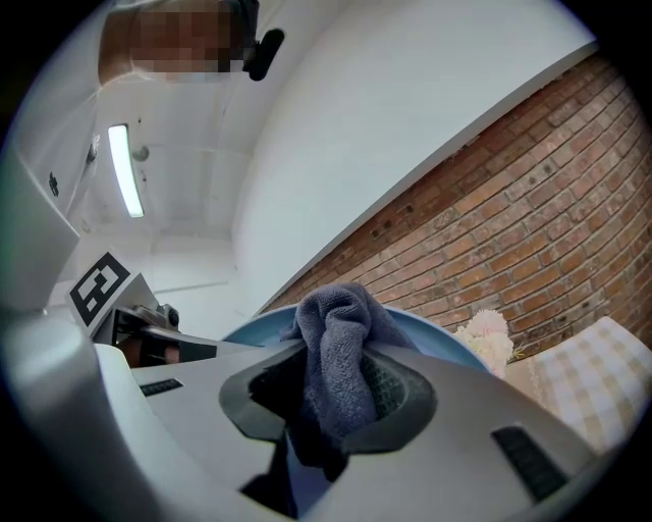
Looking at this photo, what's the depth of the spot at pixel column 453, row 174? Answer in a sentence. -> In this image, the depth of the spot at pixel column 453, row 174 is roughly 0.44m.
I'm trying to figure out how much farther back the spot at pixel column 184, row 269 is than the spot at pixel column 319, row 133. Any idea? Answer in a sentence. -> Seen from the camera, the spot at pixel column 184, row 269 lies further off than the spot at pixel column 319, row 133 by about 1.25m.
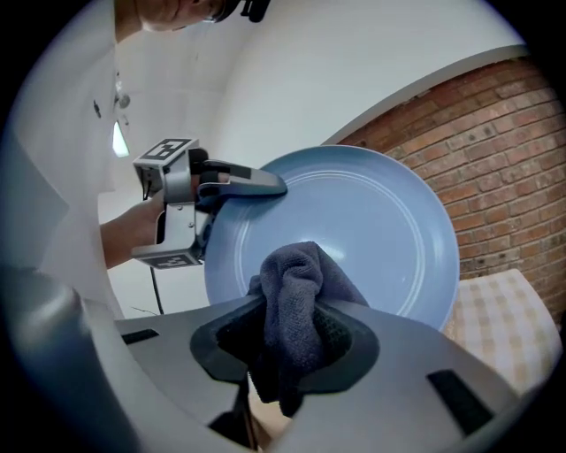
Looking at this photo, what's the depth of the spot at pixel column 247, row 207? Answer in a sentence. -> In this image, the depth of the spot at pixel column 247, row 207 is roughly 0.16m.
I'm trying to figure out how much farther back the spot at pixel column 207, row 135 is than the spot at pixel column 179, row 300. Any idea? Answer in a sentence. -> Seen from the camera, the spot at pixel column 207, row 135 lies further off than the spot at pixel column 179, row 300 by about 1.06m.
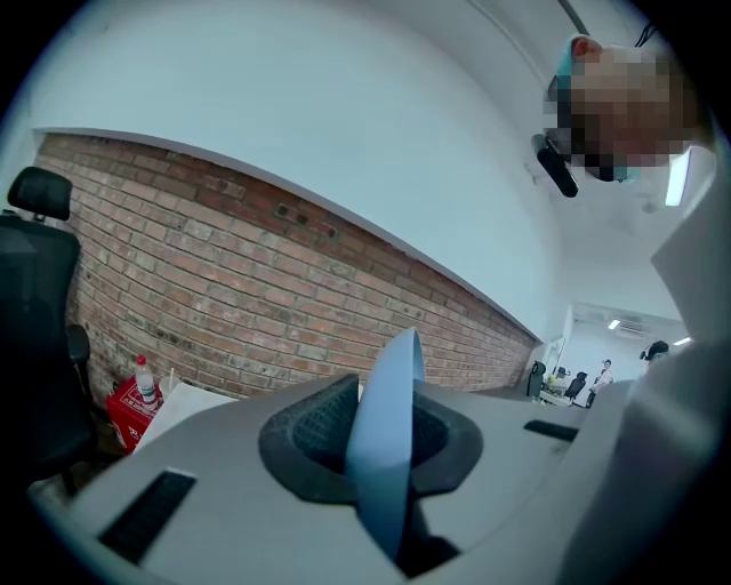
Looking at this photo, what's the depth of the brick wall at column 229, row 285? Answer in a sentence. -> In this image, the depth of the brick wall at column 229, row 285 is roughly 0.52m.
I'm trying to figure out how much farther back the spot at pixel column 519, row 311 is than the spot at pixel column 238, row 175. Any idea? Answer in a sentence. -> Seen from the camera, the spot at pixel column 519, row 311 lies further off than the spot at pixel column 238, row 175 by about 0.65m.
